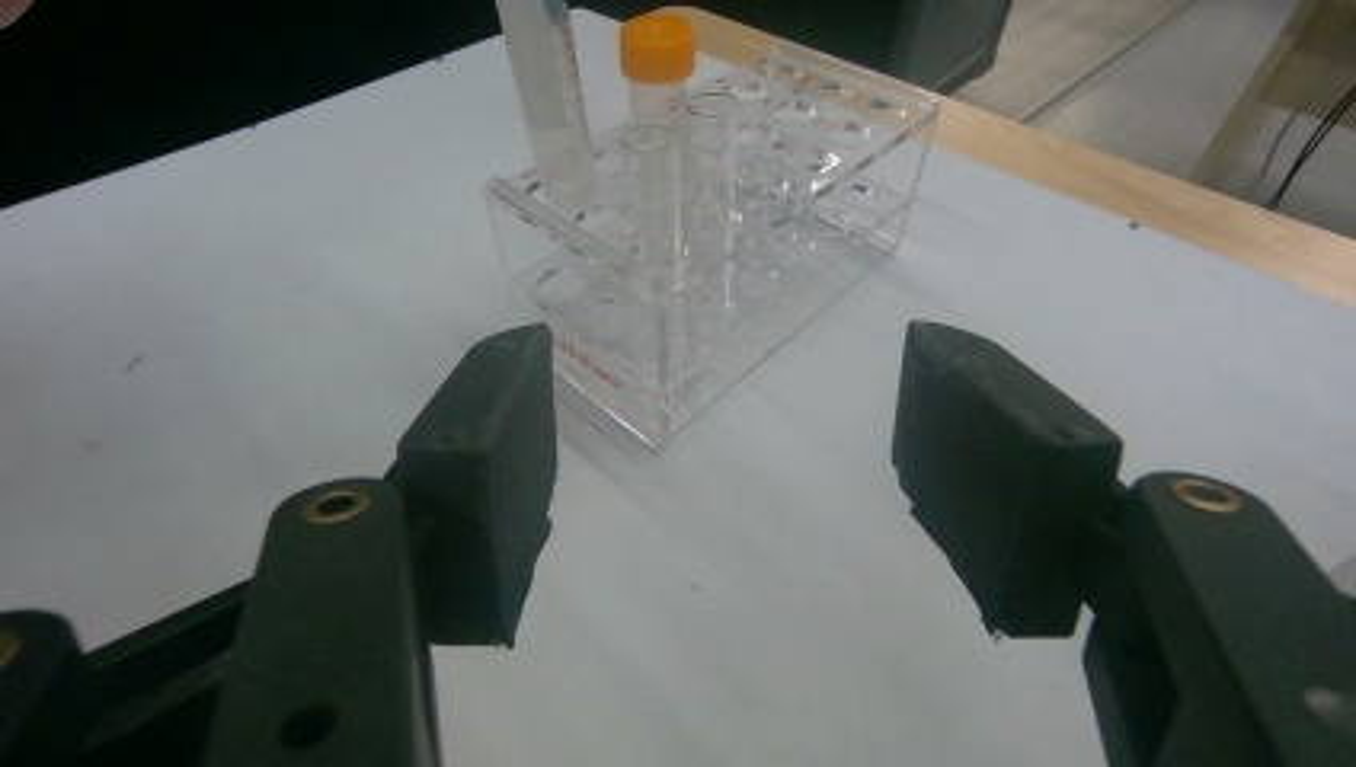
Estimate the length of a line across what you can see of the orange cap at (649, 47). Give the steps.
Real span ≈ 2.0 cm
Edges: (622, 47), (695, 47)
Apparent span = 695 − 622 = 73 px
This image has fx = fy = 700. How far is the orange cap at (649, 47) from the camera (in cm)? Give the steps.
Distance from the camera = focal length × real span ÷ apparent span = 700 × 2.0 ÷ 73 = 19.2 cm
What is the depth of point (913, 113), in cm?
26.1
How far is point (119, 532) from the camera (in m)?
0.218
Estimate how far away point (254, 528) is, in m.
0.220
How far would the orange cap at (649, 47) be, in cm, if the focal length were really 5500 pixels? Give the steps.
Distance from the camera = focal length × real span ÷ apparent span = 5500 × 2.0 ÷ 73 = 150.7 cm
